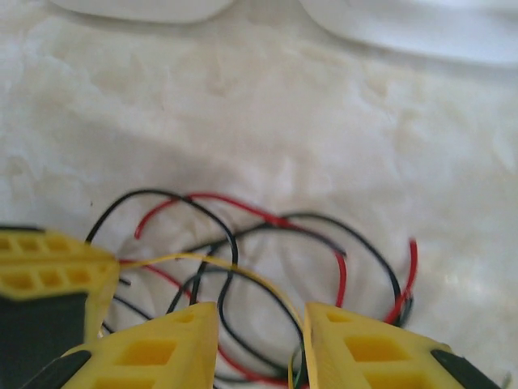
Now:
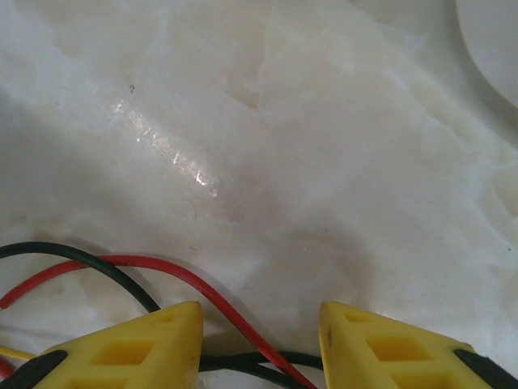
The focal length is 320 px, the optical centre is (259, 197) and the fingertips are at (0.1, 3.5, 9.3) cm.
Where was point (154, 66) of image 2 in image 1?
[170, 94]
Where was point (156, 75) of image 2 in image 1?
[173, 99]
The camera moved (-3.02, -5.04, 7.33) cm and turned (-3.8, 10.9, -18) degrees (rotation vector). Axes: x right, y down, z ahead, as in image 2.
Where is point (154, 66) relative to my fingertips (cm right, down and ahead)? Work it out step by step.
Same point in image 1: (170, 94)
Lens distortion: small
Without the rotation = (170, 94) rotated by (3.8, -10.9, 18) degrees = (142, 28)
Shift in y = 28 - 66 = -38 px
Pixels from centre = 28 - 197 = -169 px
Depth = (focal length * move down - pixels from centre * move ahead) / shift = (320 * (-5.04) - (-169) * 7.33) / (-38) = (-1612.8 - (-1238.77)) / (-38) = -374.03 / (-38) = 9.8 cm
Right of the camera = (x - centre x) * depth / focal length = (154 - 259) * 9.8 / 320 = -3.2 cm
Down from the camera = (y - centre y) * depth / focal length = (66 - 197) * 9.8 / 320 = -4.0 cm
From the fingertips = (right, down, depth) - fingertips = (-3.2, -4.0, 9.8) - (0.1, 3.5, 9.3) = (-3.3, -7.5, 0.5) cm
Between the fingers? no
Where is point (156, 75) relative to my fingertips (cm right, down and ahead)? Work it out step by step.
Same point in image 1: (173, 99)
Lens distortion: small
Without the rotation = (173, 99) rotated by (3.8, -10.9, 18) degrees = (144, 34)
Shift in y = 34 - 75 = -41 px
Pixels from centre = 34 - 197 = -163 px
Depth = (focal length * move down - pixels from centre * move ahead) / shift = (320 * (-5.04) - (-163) * 7.33) / (-41) = (-1612.8 - (-1194.79)) / (-41) = -418.01 / (-41) = 10.2 cm
Right of the camera = (x - centre x) * depth / focal length = (156 - 259) * 10.2 / 320 = -3.3 cm
Down from the camera = (y - centre y) * depth / focal length = (75 - 197) * 10.2 / 320 = -3.9 cm
From the fingertips = (right, down, depth) - fingertips = (-3.3, -3.9, 10.2) - (0.1, 3.5, 9.3) = (-3.4, -7.4, 0.9) cm
Between the fingers? no
